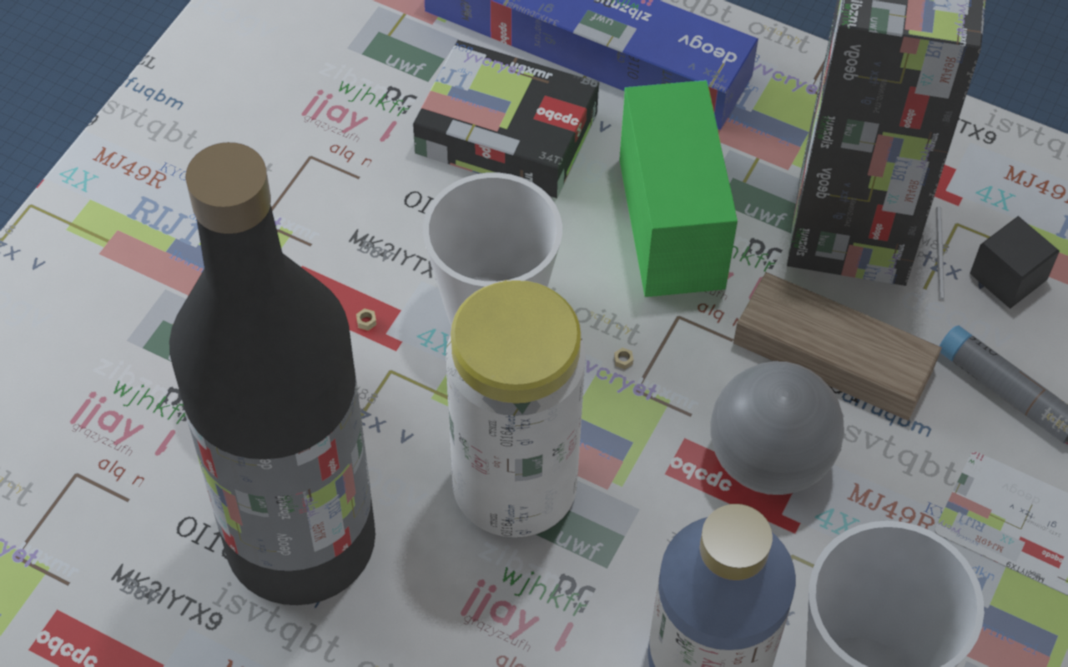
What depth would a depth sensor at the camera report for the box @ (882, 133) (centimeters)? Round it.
95 cm
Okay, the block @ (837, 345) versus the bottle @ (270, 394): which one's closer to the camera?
The bottle
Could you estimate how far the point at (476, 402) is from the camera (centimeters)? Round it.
86 cm
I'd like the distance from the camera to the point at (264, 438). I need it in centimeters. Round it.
80 cm
